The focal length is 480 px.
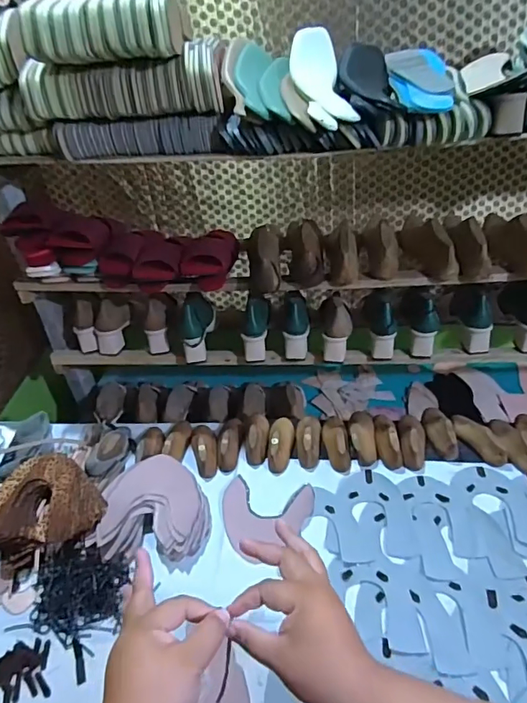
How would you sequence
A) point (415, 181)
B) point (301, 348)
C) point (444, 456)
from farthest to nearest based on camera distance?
point (415, 181) > point (301, 348) > point (444, 456)

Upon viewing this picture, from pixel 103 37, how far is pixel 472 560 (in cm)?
98.3

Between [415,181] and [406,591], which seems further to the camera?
[415,181]

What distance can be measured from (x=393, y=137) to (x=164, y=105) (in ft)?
1.230

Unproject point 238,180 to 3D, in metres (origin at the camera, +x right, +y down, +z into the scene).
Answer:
(-0.063, -0.437, 1.217)

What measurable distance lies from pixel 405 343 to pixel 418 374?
0.349m

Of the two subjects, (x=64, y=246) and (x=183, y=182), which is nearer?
(x=64, y=246)

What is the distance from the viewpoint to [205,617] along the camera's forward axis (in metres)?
0.397

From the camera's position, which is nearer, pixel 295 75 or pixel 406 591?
pixel 406 591

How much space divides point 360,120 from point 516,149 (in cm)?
56.8

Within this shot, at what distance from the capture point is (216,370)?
4.694 feet

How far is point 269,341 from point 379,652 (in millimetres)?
644

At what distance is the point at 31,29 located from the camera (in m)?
0.691

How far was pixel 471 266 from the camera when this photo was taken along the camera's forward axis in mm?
887

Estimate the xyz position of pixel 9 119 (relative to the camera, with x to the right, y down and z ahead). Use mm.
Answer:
(-439, -401, 825)

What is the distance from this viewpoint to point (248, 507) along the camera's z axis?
0.891 m

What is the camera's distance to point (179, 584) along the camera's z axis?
788 millimetres

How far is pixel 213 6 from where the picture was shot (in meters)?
1.011

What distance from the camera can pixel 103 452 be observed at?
0.927m

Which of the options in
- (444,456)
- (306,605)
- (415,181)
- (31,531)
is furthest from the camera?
(415,181)

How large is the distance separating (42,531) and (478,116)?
3.206 feet

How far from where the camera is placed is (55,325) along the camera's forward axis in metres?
1.200

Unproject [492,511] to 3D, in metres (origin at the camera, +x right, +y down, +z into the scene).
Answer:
(0.398, 0.277, 0.827)
